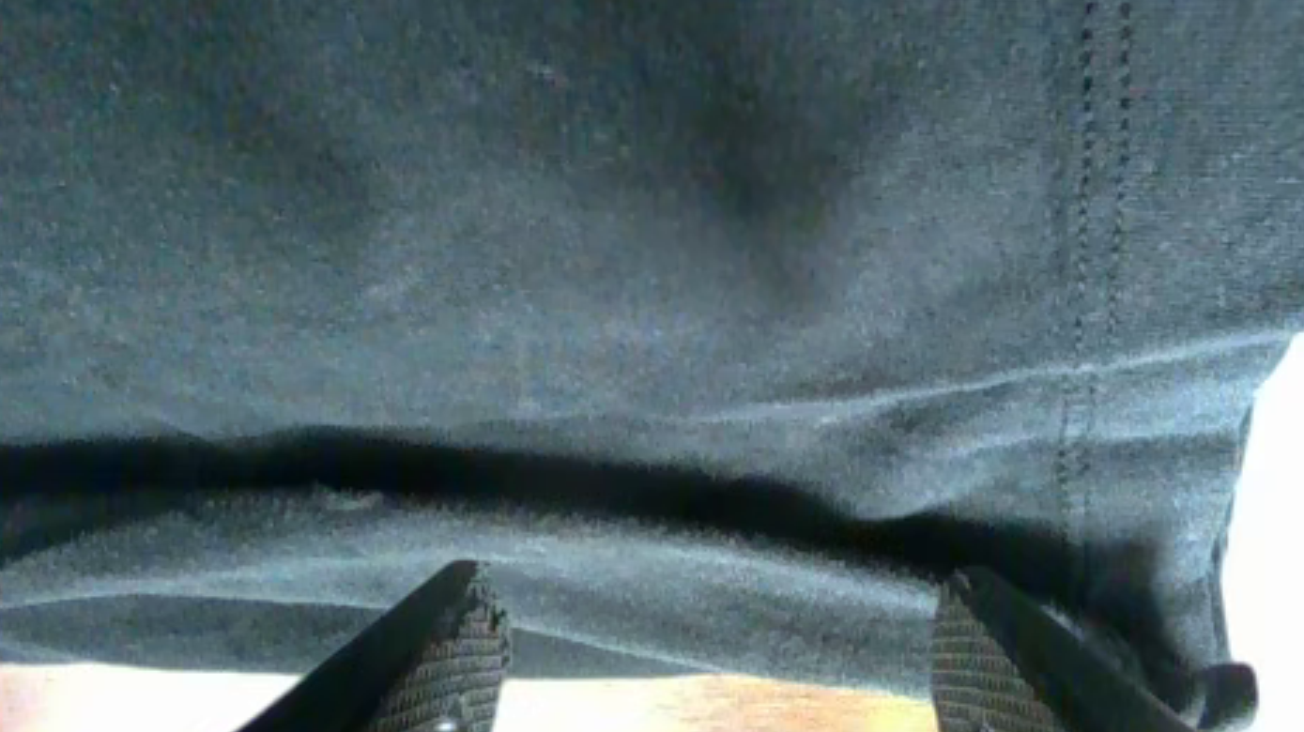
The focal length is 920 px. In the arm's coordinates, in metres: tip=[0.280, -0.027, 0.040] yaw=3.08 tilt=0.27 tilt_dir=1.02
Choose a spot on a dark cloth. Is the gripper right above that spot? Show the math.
Dark cloth: at (640, 184)
Spot straight below the gripper: (750, 374)
Gap right in the picture ≈ -0.013 m
Gap up in the picture ≈ 0.029 m
Picture right, in the arm's axes = (cos(yaw), sin(yaw)) = (cos(3.08), sin(3.08)) = (-0.998, 0.062)
Picture up, in the arm's axes = (-sin(yaw), cos(yaw)) = (-0.062, -0.998)
Move = gap right · picture right + gap up · picture up = -0.013 · (-0.998, 0.062) + 0.029 · (-0.062, -0.998) = (0.011, -0.030) m
New position = tip + move = (0.280, -0.027) + (0.011, -0.030) = (0.291, -0.057) m
Length of the move = √(0.011² + (-0.030)²) = 0.032 m
Lined up (within 0.02 m)? 0.032 ≥ 0.02, so no
